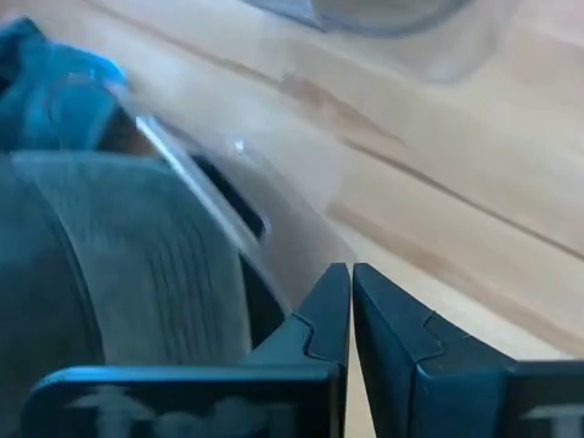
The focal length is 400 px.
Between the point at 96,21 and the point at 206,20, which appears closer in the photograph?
the point at 206,20

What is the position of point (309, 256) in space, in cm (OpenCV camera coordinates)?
(1.2, 2.3, 24.8)

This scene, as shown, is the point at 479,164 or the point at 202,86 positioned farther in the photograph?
the point at 202,86

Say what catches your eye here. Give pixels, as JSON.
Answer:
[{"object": "grey-olive hat", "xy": [77, 268]}]

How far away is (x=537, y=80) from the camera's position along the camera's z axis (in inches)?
7.22

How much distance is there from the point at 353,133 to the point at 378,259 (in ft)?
0.246

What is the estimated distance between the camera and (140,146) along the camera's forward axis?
30.8 centimetres

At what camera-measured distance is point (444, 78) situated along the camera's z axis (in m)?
0.204

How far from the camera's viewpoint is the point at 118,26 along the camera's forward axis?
315 millimetres

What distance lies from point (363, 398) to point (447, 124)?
16.6cm

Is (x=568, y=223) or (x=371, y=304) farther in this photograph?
(x=568, y=223)

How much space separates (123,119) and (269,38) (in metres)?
0.136

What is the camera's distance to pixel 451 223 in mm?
206

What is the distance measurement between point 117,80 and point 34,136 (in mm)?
75

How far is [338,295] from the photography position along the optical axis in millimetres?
83

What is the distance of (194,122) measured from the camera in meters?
0.285

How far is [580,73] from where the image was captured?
175mm

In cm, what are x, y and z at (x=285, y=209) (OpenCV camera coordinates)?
(-0.4, -0.6, 25.4)
